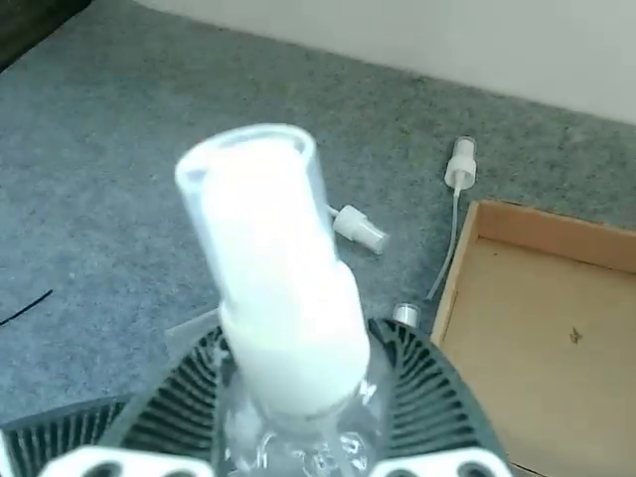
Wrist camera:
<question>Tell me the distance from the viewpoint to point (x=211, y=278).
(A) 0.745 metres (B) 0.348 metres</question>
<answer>(B) 0.348 metres</answer>
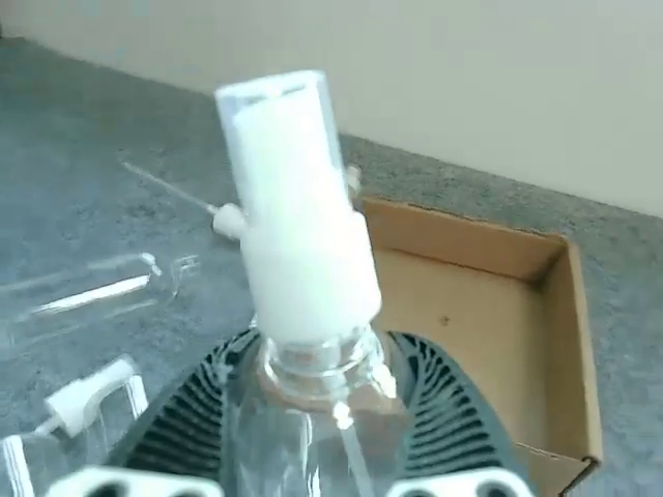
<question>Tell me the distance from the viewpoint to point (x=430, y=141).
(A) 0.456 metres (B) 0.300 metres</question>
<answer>(A) 0.456 metres</answer>
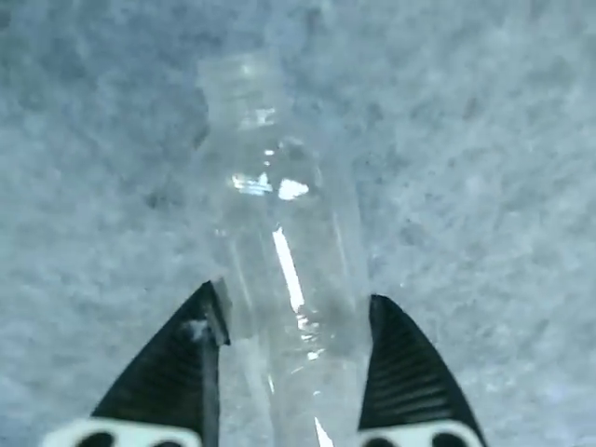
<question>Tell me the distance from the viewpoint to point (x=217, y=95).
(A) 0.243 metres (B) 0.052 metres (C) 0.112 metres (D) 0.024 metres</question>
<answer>(C) 0.112 metres</answer>
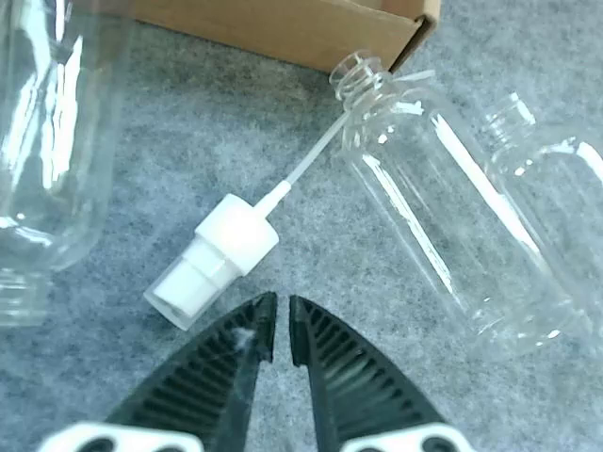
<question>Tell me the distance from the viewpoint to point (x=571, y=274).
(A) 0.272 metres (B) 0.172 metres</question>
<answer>(B) 0.172 metres</answer>
